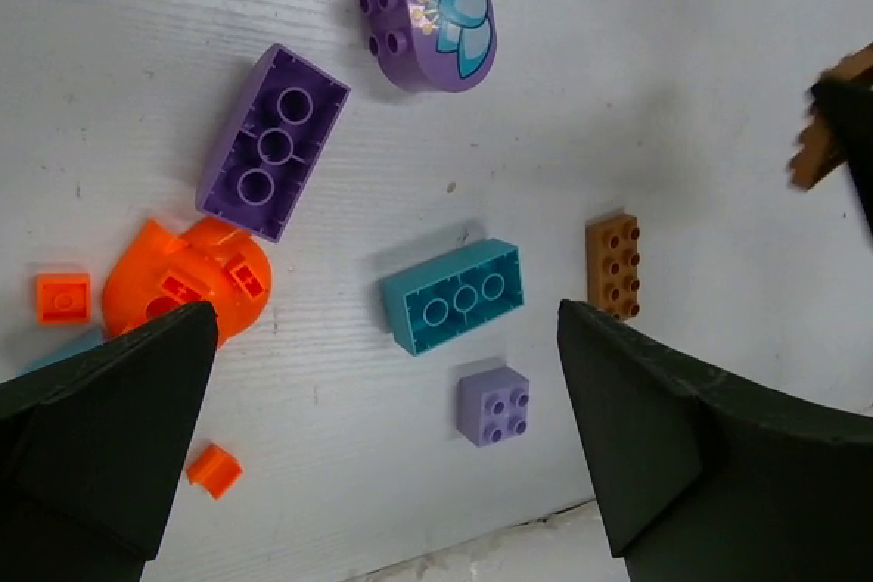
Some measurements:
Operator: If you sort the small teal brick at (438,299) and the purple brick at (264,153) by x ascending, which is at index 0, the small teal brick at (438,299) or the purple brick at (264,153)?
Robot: the purple brick
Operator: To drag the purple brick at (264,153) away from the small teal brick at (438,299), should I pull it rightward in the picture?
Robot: no
